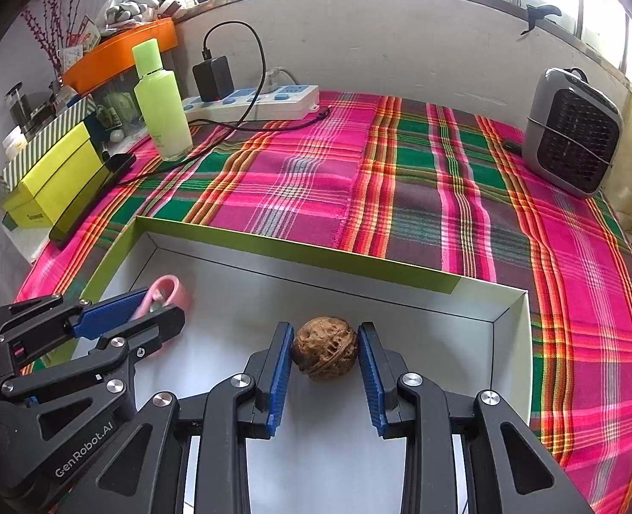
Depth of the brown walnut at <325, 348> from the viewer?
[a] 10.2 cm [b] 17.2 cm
a
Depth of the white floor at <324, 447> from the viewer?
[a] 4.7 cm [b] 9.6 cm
b
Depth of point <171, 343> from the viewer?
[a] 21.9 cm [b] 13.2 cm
b
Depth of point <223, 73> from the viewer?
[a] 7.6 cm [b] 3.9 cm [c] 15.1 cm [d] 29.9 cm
d
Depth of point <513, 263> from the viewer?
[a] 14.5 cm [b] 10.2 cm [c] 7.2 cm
a
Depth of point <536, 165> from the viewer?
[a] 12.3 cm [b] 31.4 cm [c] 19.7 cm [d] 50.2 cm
c
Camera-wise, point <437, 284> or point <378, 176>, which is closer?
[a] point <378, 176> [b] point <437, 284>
b
